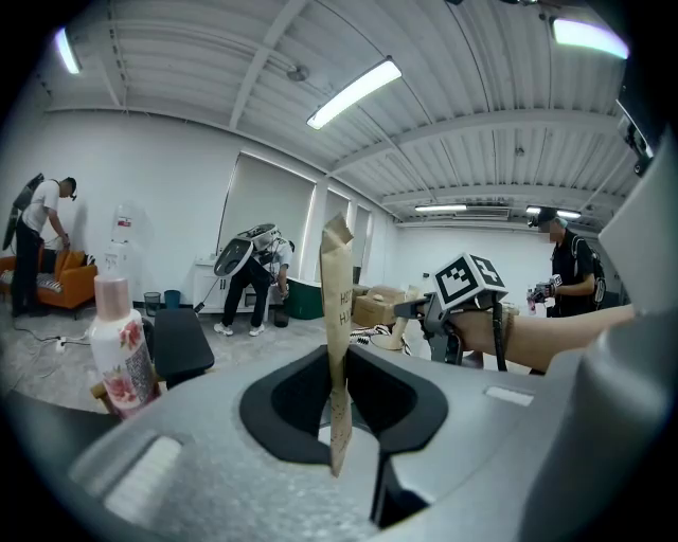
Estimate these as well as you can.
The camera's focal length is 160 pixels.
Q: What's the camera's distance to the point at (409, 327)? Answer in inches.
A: 110.5 inches, roughly.
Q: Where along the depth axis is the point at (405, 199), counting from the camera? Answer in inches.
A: Its depth is about 139.8 inches.
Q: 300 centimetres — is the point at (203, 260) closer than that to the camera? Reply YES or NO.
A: YES
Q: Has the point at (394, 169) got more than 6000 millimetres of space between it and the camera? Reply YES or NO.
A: NO
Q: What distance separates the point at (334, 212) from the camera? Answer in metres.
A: Its depth is about 3.537 metres.
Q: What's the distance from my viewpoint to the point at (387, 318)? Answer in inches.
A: 98.7 inches from the camera.
